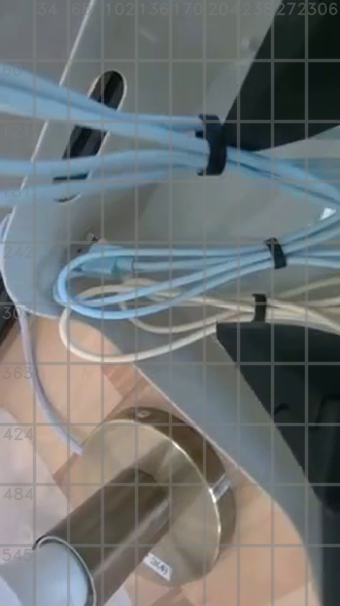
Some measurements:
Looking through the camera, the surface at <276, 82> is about 74 mm away.
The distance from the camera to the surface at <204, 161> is 101 mm.
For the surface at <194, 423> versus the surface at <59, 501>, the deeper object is the surface at <59, 501>.
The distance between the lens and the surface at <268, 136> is 95 mm.
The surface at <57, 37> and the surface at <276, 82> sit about 1465 mm from each other.
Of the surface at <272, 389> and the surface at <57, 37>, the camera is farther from the surface at <57, 37>.
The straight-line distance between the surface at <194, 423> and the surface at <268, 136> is 110 mm.
